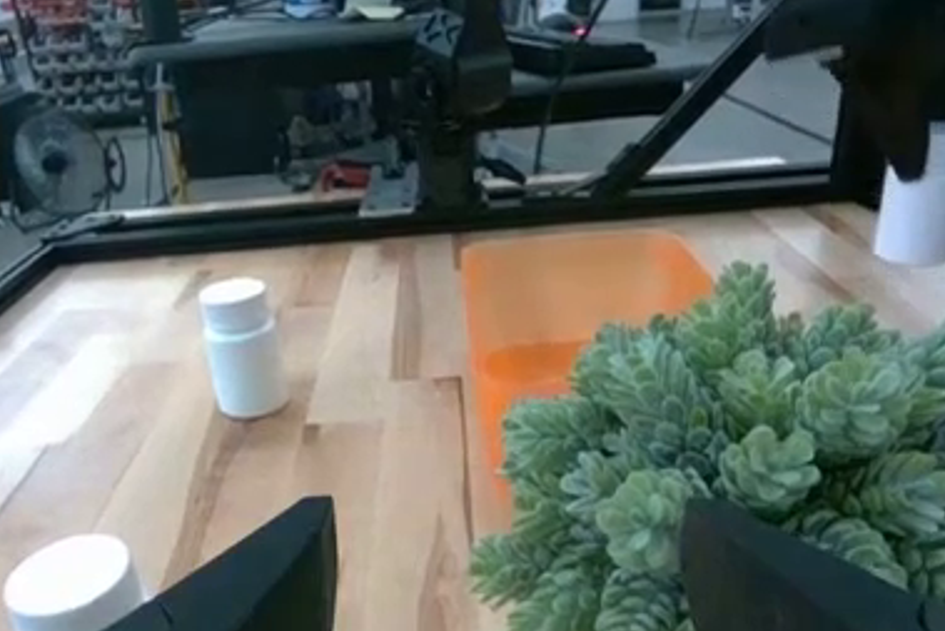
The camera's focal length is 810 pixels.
**Question:** Quick question, how long is the bottle located at (235, 308)?
**Answer:** That's around 79 millimetres.

**Question:** How wide should I open the fingers to get around the bottle located at (235, 308)?
**Answer:** Just about 38 millimetres.

**Question:** which one closer to camera, the orange basket or the cap located at (73, 587)?
**Answer:** The cap is closest.

**Question:** I'd like the distance from the camera to the bottle located at (235, 308).
**Answer:** Roughly 437 millimetres.

**Question:** how far between the cap located at (73, 587) and the orange basket located at (557, 285)
**Answer:** Straight line: 339 millimetres.

